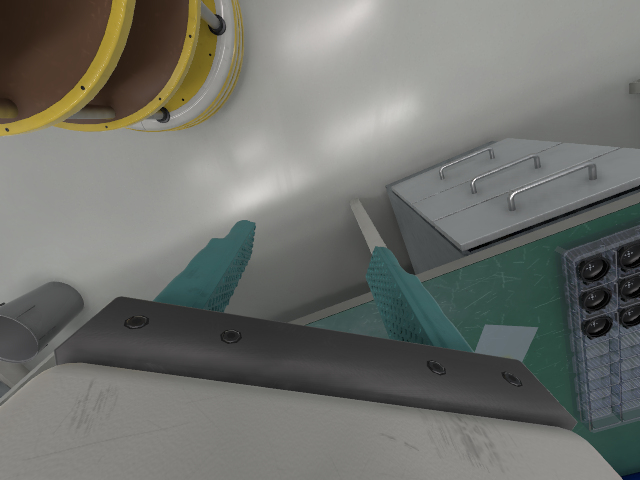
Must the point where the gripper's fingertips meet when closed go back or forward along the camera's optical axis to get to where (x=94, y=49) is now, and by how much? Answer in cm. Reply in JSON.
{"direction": "forward", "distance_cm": 21.7}

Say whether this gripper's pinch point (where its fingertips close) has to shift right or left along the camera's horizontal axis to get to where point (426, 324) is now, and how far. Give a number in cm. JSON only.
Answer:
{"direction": "right", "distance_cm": 4.6}

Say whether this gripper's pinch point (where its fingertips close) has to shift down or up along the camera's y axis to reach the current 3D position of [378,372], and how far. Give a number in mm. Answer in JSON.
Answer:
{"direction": "down", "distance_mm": 23}

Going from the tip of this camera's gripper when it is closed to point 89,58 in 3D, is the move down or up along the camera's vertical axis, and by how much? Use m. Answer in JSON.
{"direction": "up", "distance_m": 0.267}

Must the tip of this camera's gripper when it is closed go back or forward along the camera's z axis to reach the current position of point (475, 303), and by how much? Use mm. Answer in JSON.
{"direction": "forward", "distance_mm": 305}

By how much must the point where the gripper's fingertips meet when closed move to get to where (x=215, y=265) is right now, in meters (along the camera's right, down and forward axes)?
(-0.038, 0.003, -0.071)

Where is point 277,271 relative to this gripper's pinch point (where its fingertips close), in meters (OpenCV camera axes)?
(-0.191, 0.138, 1.121)

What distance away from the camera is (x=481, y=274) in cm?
46.8

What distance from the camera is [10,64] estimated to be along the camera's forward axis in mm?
407

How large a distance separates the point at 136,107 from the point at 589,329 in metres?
1.00

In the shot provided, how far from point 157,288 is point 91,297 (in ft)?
1.05

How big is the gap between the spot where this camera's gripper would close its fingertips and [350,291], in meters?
1.21

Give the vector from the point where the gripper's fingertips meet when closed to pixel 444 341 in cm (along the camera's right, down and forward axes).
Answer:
(4.8, 2.8, -8.6)

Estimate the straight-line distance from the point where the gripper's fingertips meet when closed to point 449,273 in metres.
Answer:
0.36

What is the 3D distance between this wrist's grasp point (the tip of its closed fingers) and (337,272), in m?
1.14

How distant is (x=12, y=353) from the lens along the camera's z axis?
1.16m

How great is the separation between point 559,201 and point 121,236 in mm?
1485

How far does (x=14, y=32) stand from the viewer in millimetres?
393

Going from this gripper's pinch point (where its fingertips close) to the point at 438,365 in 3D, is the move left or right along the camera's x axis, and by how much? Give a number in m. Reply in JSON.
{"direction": "right", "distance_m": 0.034}

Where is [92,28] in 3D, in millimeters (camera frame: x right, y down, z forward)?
(-315, -293, 393)
